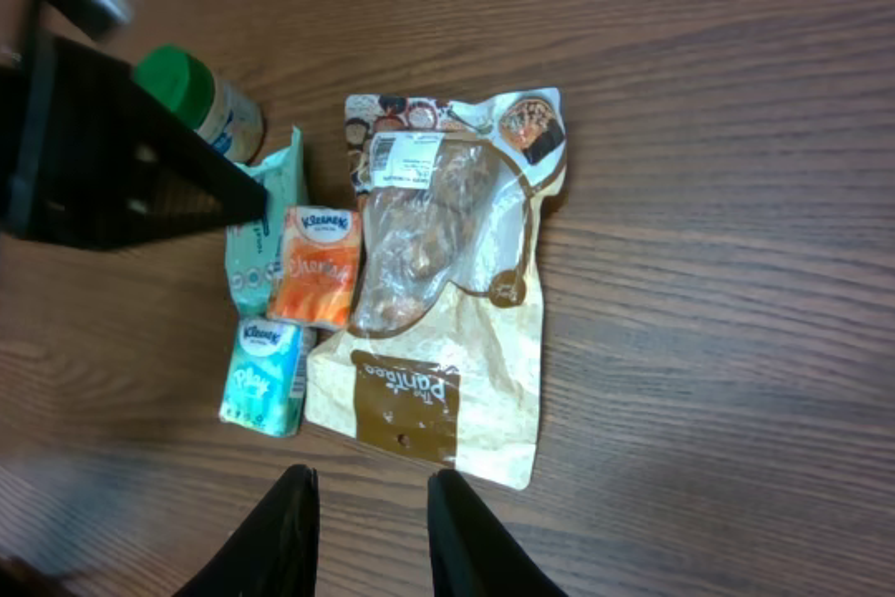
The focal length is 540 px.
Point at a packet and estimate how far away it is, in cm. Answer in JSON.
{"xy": [425, 375], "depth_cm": 31.1}
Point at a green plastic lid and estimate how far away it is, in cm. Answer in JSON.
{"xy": [174, 77], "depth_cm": 37.0}
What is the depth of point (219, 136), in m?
0.398
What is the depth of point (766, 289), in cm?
26.2
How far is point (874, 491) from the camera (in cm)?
23.0
